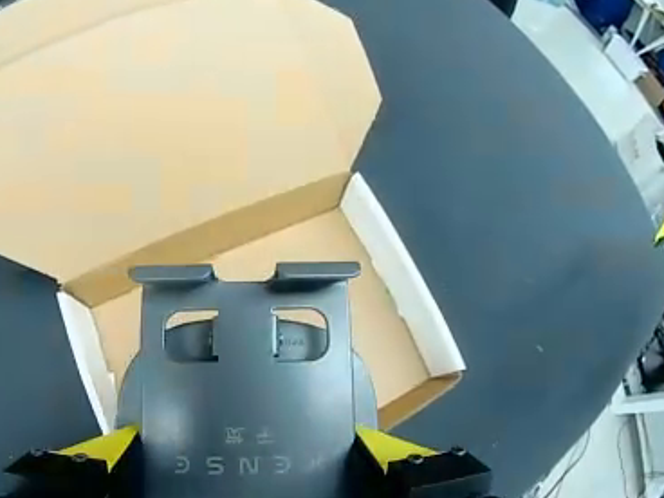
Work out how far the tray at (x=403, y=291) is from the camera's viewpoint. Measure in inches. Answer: 9.2 in.
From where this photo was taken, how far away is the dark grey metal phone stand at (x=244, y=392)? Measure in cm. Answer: 8.3 cm.
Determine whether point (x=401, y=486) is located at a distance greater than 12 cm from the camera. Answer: No.
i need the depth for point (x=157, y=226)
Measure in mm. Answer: 189 mm.
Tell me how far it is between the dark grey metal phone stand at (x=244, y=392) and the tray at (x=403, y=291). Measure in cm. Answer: 16.5 cm.
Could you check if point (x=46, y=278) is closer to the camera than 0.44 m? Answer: Yes.
